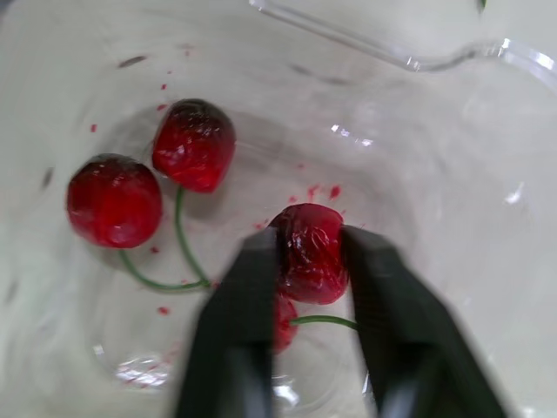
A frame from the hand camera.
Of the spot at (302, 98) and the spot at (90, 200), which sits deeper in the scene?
The spot at (302, 98).
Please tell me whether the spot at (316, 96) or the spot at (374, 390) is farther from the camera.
The spot at (316, 96).
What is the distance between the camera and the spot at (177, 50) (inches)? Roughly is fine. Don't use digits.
Five inches.
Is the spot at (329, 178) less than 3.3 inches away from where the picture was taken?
Nope.
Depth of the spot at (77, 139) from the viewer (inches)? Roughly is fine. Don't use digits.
Five inches.
